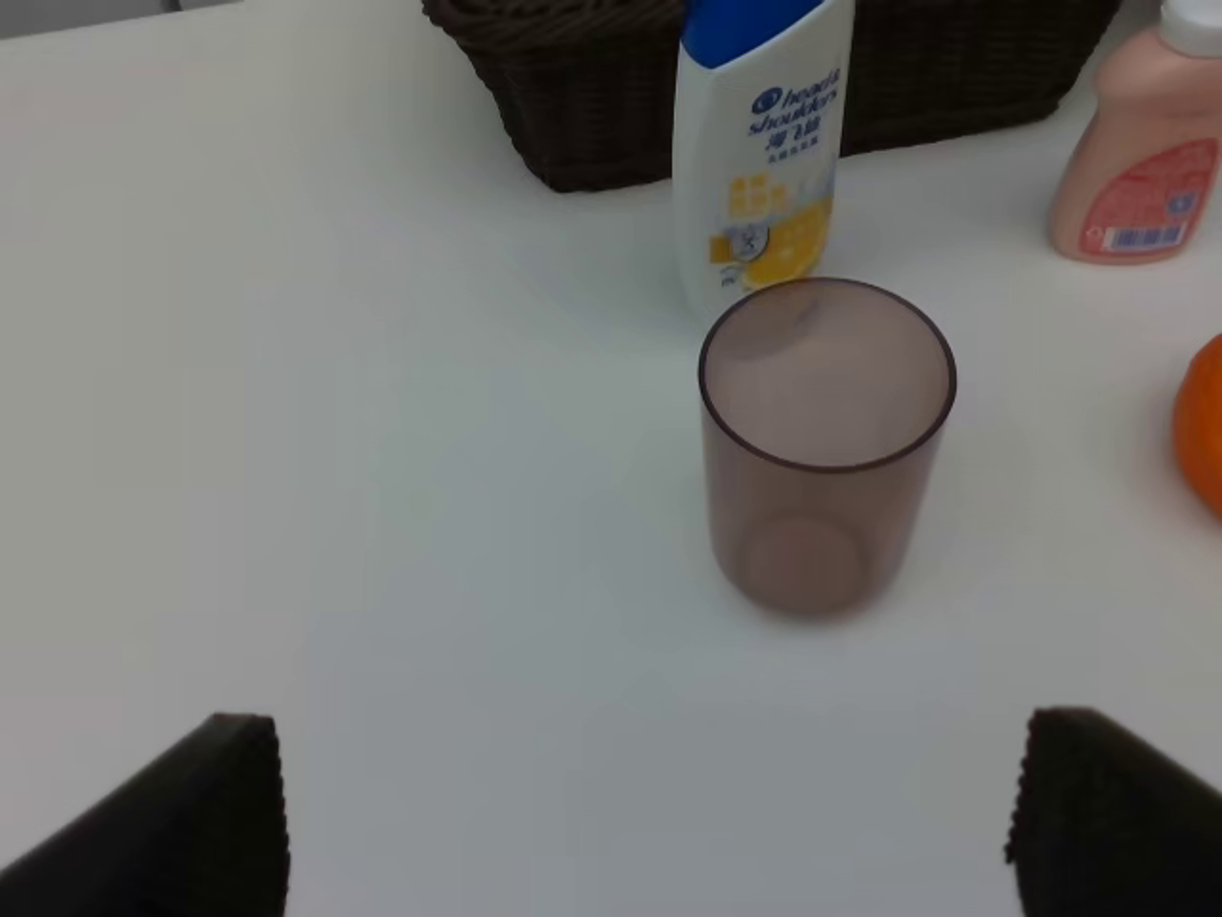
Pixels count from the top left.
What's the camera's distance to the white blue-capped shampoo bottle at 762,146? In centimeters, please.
36.7
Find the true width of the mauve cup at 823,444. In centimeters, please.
6.7
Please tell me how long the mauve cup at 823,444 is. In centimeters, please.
11.1
